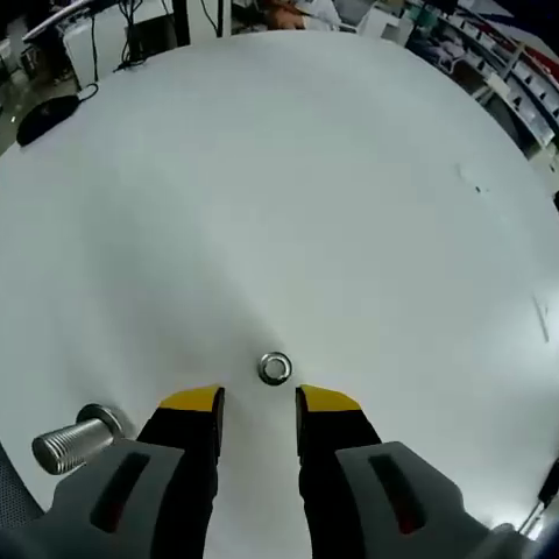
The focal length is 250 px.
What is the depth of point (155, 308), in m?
0.146
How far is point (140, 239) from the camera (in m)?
0.160
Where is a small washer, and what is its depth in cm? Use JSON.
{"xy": [275, 360], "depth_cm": 13.8}
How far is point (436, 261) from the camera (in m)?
0.161
